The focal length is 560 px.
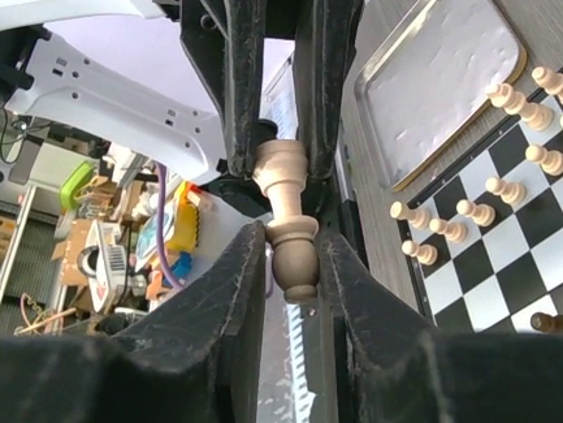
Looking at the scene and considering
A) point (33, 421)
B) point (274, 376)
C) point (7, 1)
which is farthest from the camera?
point (274, 376)

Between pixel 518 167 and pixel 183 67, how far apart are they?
0.608 meters

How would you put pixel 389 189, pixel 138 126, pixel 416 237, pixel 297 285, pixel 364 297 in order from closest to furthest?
1. pixel 364 297
2. pixel 297 285
3. pixel 416 237
4. pixel 138 126
5. pixel 389 189

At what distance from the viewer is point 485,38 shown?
48.6 cm

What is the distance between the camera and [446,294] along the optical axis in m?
0.424

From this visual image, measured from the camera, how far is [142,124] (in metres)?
0.516

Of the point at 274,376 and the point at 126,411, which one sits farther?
the point at 274,376

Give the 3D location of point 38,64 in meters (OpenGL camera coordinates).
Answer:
(-0.199, 0.121, -0.460)

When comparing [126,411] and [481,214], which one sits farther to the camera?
[481,214]

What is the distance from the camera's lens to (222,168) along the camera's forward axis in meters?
0.555

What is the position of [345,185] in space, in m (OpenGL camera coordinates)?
(0.071, 0.030, -0.625)

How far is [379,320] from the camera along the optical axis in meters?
0.084

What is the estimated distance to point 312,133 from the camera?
148 mm

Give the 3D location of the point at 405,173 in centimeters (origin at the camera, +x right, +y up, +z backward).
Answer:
(11.9, 3.7, -53.5)

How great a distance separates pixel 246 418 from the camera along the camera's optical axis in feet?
0.283

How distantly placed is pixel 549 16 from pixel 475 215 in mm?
179

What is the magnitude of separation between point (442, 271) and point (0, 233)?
4089 millimetres

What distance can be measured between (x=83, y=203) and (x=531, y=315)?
317.9cm

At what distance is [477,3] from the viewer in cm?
51.0

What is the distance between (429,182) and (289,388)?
26.8 centimetres

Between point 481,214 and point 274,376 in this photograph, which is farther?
point 274,376

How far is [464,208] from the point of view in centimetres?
39.6

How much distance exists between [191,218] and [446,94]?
1.954ft
